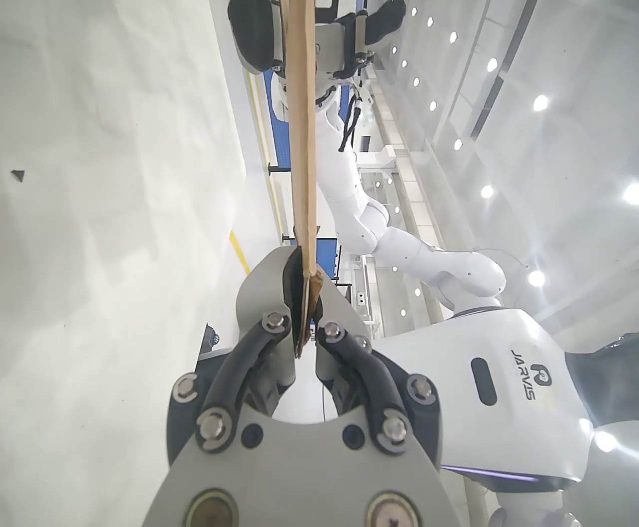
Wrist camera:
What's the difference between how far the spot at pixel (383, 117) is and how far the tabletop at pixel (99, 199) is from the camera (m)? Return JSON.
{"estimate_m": 6.70}
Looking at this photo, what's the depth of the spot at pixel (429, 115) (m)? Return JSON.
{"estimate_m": 5.86}
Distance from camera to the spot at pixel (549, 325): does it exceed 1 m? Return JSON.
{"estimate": true}
